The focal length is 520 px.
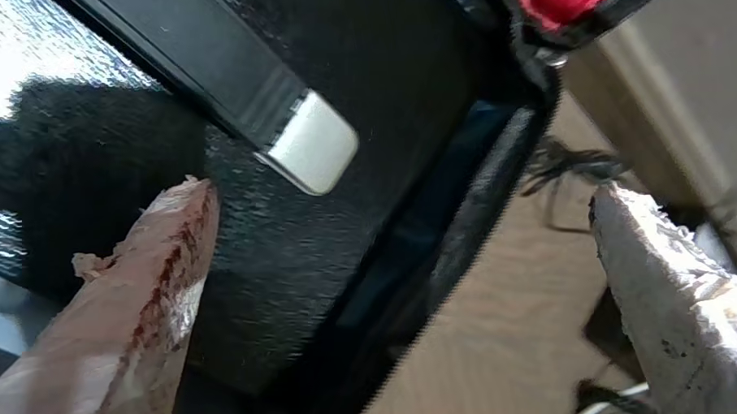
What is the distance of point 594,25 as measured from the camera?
20.3 centimetres

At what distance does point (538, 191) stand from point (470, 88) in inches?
10.05

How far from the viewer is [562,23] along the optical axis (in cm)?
20.4

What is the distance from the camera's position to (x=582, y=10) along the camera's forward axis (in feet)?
0.66

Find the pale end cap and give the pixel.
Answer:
(311, 153)

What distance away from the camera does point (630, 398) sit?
0.52m

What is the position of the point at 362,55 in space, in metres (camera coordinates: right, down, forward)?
(-0.002, -0.056, 0.197)

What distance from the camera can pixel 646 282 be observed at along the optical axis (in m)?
0.10

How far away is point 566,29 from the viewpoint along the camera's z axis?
0.20m

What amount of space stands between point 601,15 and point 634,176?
1.162 ft

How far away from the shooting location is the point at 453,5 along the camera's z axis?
0.21 m

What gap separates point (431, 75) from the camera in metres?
0.21

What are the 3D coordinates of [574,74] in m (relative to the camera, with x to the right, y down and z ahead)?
(0.164, -0.105, 0.421)
